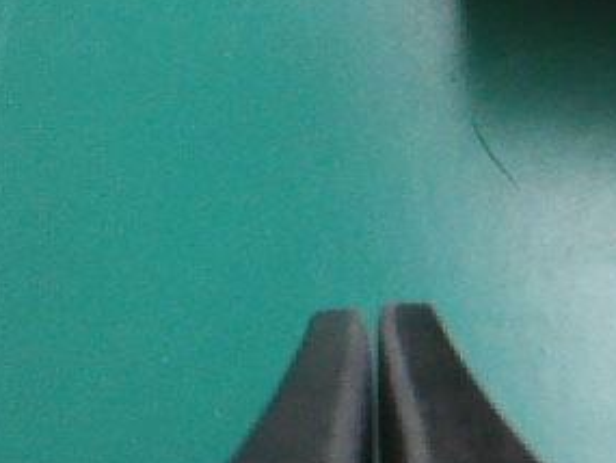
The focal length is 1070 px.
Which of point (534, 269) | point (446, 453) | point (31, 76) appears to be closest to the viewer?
point (446, 453)

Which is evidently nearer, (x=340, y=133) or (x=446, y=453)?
(x=446, y=453)

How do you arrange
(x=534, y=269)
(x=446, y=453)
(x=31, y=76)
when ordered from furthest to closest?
(x=31, y=76) > (x=534, y=269) > (x=446, y=453)

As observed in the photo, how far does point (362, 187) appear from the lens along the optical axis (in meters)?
0.261

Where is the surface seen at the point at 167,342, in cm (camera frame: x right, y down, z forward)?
(-3.3, 2.6, 26.2)

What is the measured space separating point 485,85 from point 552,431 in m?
0.084

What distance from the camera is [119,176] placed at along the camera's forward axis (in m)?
0.281

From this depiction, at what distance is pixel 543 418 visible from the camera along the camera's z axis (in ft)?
0.761

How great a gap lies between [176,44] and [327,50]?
44 millimetres

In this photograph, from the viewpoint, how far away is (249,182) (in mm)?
270

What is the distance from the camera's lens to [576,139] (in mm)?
250

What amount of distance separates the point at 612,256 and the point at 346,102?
0.250ft

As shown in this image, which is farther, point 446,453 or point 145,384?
point 145,384

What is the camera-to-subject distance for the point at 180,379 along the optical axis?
25.8 centimetres

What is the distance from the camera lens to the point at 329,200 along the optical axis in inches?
10.32

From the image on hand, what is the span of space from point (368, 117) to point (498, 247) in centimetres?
4.8

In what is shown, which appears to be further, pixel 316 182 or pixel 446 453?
pixel 316 182

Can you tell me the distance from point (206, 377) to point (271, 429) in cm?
16.6

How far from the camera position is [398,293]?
249 mm

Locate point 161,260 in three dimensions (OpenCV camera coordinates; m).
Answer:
(-0.036, 0.007, 0.270)

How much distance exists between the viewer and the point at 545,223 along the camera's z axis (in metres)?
0.245

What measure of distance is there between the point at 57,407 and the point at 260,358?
51mm

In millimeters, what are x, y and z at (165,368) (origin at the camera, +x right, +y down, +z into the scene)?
(-33, 32, 260)
